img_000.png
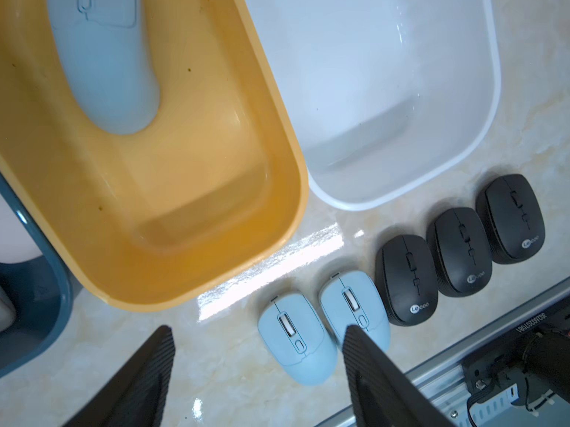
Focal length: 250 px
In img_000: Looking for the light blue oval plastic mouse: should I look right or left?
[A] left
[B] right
[A]
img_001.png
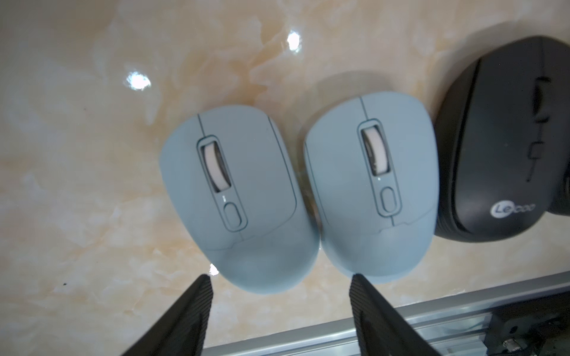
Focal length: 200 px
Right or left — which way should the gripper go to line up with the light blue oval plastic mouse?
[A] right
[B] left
[A]
